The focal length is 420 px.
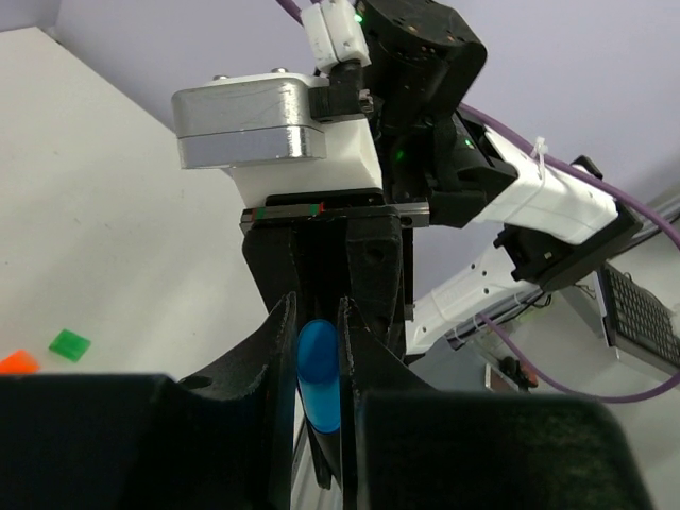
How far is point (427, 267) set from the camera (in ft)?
2.94

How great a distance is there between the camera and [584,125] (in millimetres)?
675

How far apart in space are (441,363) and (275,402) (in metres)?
0.87

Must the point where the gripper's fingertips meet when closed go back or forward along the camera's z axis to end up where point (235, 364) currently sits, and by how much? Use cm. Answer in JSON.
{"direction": "back", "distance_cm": 6.4}

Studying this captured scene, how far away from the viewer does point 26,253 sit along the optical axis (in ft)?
1.58

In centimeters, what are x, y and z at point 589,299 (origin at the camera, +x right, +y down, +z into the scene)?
(50.2, 8.3, 82.6)

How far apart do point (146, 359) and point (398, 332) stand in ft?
1.31

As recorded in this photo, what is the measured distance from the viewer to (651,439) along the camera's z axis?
123.1 centimetres

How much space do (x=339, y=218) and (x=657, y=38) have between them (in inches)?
27.33

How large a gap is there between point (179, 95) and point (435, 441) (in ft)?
0.41

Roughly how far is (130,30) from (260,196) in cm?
74.2

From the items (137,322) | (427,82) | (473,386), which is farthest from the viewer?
(473,386)

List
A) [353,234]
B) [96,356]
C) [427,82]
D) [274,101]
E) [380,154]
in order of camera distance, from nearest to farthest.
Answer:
[274,101]
[353,234]
[427,82]
[380,154]
[96,356]

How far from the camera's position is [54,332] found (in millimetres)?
454

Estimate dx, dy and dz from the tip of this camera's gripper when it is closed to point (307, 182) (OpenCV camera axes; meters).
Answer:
(-0.007, -0.049, 0.022)

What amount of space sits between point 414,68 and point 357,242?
9.4 centimetres

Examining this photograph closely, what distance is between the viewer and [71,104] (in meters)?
0.66

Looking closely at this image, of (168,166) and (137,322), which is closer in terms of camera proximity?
(137,322)

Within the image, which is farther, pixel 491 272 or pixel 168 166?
pixel 168 166

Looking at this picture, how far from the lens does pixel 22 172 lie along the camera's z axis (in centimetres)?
53.7

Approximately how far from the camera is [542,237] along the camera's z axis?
17.67 inches

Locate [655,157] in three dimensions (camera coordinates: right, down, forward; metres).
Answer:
(0.527, -0.166, 0.684)

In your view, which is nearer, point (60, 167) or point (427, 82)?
point (427, 82)

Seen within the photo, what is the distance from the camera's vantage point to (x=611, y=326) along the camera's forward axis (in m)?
0.65

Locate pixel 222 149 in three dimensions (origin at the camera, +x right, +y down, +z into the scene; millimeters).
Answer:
(-35, -32, 124)

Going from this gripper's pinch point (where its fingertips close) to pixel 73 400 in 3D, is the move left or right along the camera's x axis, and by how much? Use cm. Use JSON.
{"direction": "left", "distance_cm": 1.6}

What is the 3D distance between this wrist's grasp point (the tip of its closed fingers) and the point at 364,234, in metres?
0.03
